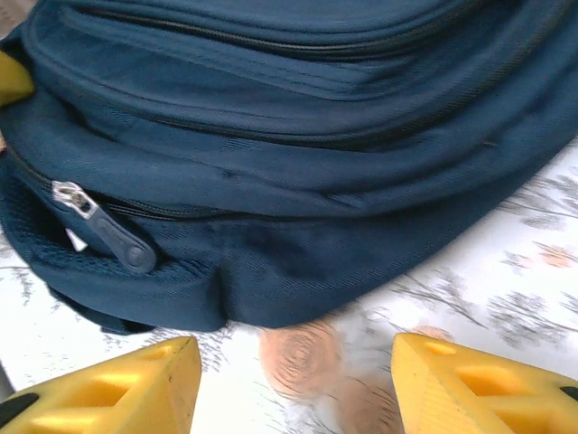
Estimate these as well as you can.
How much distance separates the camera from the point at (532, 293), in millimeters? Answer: 151 mm
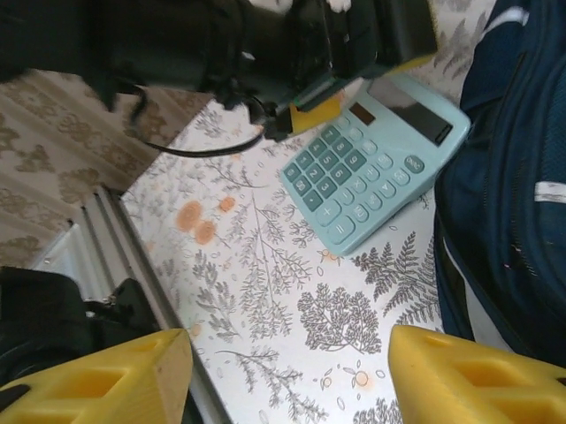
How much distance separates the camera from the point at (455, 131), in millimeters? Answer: 245 mm
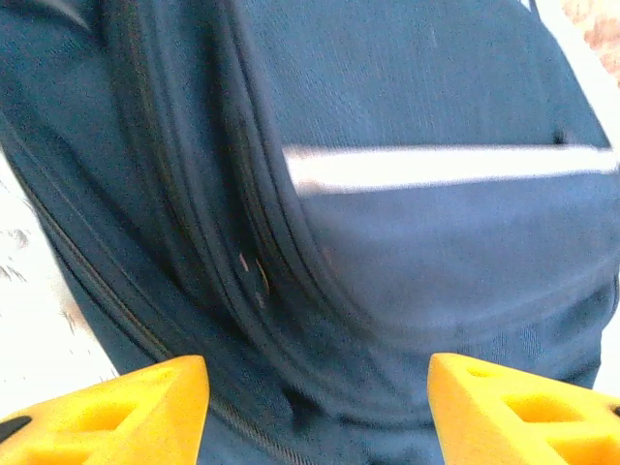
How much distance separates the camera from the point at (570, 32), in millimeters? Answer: 541 mm
